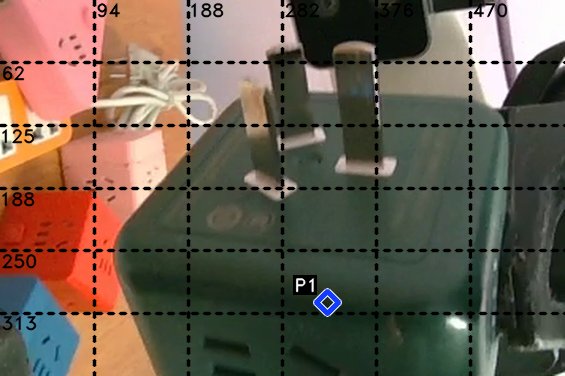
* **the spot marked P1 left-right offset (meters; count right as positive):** 0.004
